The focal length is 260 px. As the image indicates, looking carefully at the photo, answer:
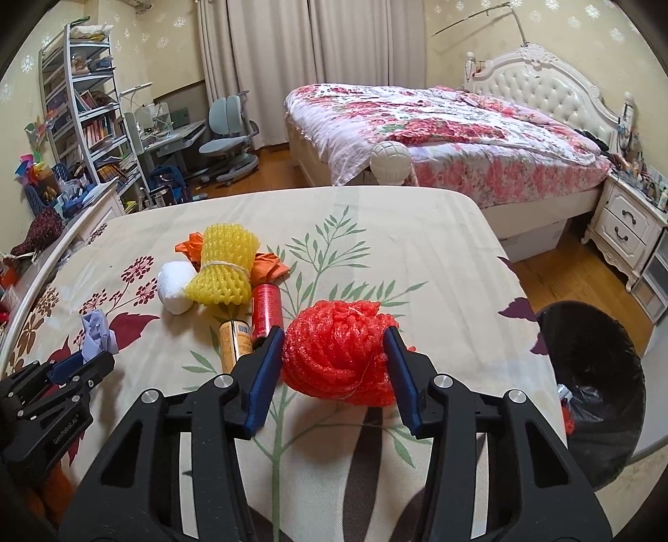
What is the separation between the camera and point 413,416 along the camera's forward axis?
66mm

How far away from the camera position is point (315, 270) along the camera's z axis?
238mm

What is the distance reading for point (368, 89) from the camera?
1.67 m

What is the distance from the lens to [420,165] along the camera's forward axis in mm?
558

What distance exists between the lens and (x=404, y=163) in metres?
0.49

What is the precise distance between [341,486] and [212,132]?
9.400ft

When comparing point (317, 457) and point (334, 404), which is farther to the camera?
point (334, 404)

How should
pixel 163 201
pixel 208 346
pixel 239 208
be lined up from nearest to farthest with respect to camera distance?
pixel 208 346 → pixel 239 208 → pixel 163 201

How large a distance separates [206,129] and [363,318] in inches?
112.38

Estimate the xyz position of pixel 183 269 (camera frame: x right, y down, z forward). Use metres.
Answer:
(-0.136, 0.001, 0.203)

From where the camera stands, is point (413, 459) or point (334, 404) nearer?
point (413, 459)

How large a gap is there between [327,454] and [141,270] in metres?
0.30

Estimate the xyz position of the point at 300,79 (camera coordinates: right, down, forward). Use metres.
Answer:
(-0.357, -1.980, 2.138)

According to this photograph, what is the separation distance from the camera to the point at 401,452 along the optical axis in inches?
4.72

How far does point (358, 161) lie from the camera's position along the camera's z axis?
578mm

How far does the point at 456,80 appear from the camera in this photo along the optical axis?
7.138 feet

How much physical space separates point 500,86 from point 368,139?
2.33 metres
